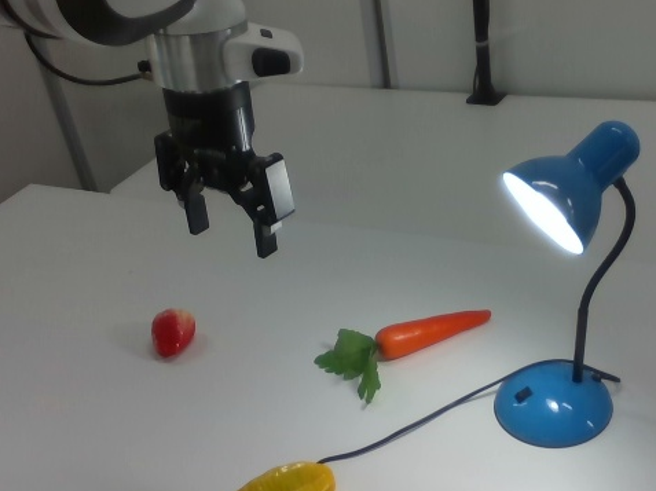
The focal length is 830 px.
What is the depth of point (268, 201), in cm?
74.4
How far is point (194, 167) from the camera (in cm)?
77.0
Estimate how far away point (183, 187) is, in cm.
80.7
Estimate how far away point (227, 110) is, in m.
0.72
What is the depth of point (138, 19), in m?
0.60
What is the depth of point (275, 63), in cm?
70.7
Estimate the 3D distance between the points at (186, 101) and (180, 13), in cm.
8.8
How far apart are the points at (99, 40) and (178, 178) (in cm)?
23.2
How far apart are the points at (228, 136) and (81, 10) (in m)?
0.18
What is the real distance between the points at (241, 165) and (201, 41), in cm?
11.7
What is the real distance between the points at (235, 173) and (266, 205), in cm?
4.1
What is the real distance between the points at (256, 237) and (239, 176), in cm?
6.0
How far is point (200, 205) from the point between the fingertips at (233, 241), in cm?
5.1
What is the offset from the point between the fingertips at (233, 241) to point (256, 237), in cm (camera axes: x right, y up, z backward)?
3.0, 0.2, 4.3
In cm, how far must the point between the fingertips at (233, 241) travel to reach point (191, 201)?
5.7
